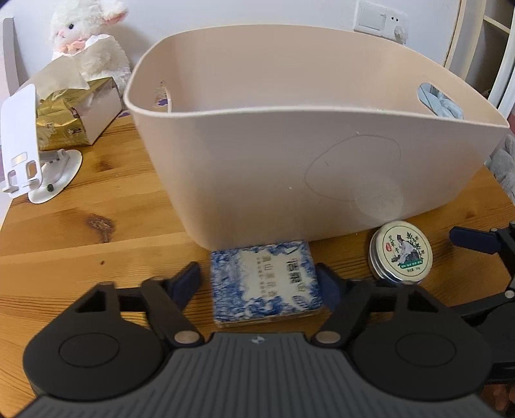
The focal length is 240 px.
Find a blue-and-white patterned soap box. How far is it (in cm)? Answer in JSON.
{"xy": [261, 282], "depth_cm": 13.5}
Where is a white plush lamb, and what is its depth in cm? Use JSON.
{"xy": [106, 58], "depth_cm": 28.2}
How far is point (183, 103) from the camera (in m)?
0.227
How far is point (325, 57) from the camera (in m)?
0.236
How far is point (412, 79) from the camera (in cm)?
22.8
